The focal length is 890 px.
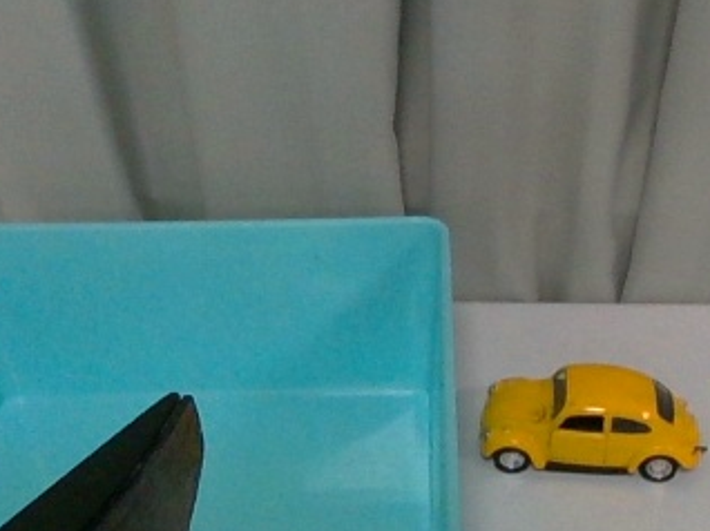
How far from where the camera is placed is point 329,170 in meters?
0.483

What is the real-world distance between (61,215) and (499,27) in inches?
10.26

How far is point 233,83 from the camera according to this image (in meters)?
0.458

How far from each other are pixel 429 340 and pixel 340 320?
0.151 ft

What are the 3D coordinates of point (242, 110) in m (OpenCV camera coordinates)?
(-0.057, -0.080, 0.467)

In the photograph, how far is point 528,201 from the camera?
49.0cm

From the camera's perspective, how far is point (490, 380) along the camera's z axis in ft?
1.593

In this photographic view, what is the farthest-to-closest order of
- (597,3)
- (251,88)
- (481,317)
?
(481,317), (251,88), (597,3)

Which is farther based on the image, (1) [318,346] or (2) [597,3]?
(1) [318,346]

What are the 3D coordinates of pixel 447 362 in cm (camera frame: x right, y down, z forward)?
(3.5, 3.6, 33.6)

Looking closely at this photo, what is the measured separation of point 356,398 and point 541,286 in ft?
0.457

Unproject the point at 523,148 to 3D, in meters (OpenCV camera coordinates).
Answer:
(0.090, -0.062, 0.466)

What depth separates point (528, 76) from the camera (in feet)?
1.432

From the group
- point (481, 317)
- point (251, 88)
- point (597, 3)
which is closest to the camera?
point (597, 3)

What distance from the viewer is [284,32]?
1.423ft

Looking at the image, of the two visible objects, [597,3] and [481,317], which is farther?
[481,317]

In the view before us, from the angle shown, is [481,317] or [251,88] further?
[481,317]

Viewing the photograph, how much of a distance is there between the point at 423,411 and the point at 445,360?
133 millimetres

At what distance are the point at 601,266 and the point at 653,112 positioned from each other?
10.4cm

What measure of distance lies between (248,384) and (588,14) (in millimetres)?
257

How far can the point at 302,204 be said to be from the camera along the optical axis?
50.2cm

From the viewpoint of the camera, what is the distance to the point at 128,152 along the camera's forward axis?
1.629ft

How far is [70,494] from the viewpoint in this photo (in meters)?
0.085
